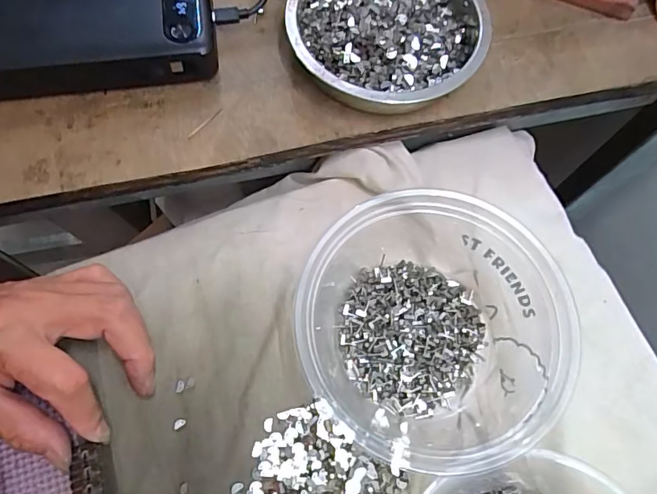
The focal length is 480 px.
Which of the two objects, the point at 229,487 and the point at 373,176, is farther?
the point at 373,176

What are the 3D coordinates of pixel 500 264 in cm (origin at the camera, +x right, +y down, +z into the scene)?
(11.0, 1.1, 30.8)

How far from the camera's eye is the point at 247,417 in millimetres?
255

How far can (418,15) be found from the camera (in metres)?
0.296

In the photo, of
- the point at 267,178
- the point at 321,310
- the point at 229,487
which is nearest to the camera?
the point at 229,487

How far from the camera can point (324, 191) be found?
322 millimetres

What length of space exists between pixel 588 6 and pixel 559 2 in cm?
1.9

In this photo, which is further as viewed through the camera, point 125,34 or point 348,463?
point 125,34

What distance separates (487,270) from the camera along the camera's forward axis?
30.8 centimetres

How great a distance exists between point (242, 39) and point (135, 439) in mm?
254

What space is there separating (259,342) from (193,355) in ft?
0.123

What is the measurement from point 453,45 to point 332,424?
0.242 m

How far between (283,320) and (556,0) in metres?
0.292

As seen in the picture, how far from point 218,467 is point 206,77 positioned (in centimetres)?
22.9

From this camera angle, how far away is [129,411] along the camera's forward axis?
254mm

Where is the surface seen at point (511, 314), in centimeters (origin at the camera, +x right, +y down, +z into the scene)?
(11.3, 4.2, 29.8)

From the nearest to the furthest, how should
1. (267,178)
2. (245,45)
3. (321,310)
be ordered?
(321,310)
(245,45)
(267,178)

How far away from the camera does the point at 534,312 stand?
29.8 centimetres

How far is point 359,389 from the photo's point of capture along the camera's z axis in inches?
10.58

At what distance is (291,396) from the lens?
259mm

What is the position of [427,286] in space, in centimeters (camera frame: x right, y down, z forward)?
(5.9, 2.4, 28.9)

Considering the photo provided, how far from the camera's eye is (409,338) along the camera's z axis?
0.276 m

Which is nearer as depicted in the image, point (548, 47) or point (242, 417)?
point (242, 417)
